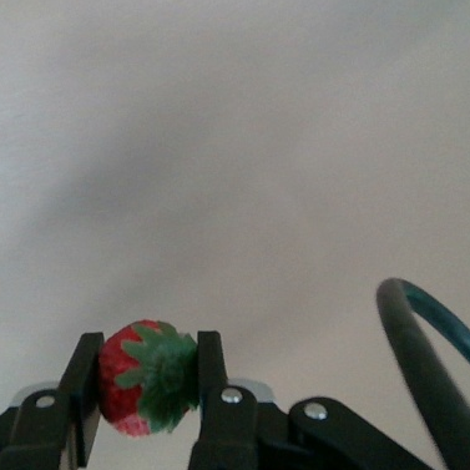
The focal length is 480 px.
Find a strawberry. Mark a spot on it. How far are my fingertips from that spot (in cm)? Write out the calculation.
Where the fingertips would meet: pixel (149, 354), depth ≈ 16.4 cm
Strawberry: pixel (146, 360), depth ≈ 13.6 cm
Ahead = object depth - fingertip depth = 13.6 - 16.4 = -2.8 cm
Right of the fingertips ≈ 0.1 cm
Down from the fingertips ≈ -0.9 cm
Straight-line distance = sqrt(ahead^2 + right^2 + down^2) = sqrt((-2.8)^2 + 0.1^2 + (-0.9)^2) = 2.9 cm
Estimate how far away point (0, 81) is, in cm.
30.7
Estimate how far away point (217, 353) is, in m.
0.143
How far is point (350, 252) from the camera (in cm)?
34.7
